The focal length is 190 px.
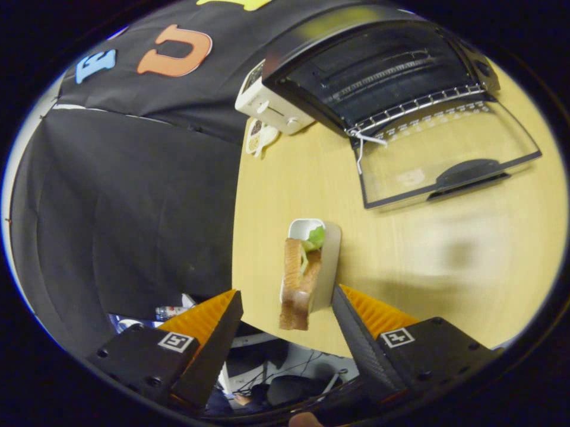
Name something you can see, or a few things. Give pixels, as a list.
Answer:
- toaster oven (376, 77)
- sandwich (298, 279)

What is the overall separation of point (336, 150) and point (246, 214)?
29.5cm

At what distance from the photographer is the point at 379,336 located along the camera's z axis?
0.208 ft

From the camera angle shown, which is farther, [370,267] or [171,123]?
[171,123]

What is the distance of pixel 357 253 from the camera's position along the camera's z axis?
24.3 cm

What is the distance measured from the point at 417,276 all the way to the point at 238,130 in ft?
2.79

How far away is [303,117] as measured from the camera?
0.35 meters

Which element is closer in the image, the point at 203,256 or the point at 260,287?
the point at 260,287

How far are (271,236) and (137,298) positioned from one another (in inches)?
26.95

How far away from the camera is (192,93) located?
20.69 inches

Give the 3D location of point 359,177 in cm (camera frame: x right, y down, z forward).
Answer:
(11.0, -6.1, 26.4)

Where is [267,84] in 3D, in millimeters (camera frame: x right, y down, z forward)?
(-22, -179, 178)

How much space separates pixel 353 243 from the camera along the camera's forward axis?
0.25 metres

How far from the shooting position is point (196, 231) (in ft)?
2.42

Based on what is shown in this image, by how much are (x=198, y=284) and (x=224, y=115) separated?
83.0cm

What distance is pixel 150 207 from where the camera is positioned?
615 mm

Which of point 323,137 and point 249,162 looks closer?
point 323,137

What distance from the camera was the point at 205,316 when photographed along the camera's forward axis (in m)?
0.09
